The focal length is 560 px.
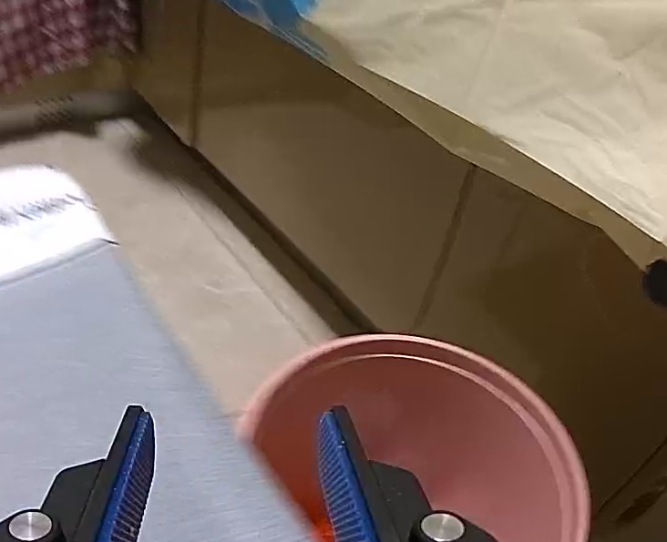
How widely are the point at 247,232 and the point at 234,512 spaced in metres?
0.783

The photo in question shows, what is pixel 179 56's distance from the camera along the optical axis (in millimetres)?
976

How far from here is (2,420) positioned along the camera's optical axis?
267 mm

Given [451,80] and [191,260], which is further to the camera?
[191,260]

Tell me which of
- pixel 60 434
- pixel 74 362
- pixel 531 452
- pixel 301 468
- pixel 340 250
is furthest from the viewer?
pixel 340 250

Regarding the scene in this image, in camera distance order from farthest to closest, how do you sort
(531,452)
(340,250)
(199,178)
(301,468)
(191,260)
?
1. (199,178)
2. (191,260)
3. (340,250)
4. (301,468)
5. (531,452)

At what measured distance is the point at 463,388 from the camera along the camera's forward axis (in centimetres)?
44.8

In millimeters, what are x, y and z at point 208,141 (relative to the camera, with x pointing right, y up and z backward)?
(-221, 234, -973)

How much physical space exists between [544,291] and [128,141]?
1.041 metres

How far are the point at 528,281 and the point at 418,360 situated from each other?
139 mm

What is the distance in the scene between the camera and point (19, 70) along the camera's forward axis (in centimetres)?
102.3

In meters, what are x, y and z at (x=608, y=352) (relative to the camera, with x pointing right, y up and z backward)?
(0.240, -0.067, -0.441)

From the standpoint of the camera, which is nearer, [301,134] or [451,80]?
[451,80]

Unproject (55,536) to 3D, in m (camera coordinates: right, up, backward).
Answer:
(-0.039, -0.039, -0.068)

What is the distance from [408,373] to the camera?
454 millimetres

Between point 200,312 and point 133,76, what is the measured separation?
680mm

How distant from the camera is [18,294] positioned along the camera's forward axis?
345 mm

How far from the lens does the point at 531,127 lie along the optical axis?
1.255 ft

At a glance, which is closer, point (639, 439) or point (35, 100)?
point (639, 439)

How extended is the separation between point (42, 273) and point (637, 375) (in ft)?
1.571

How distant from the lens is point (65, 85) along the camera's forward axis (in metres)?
1.164

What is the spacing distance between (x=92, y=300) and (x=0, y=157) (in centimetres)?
96.2

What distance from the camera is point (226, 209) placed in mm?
1054
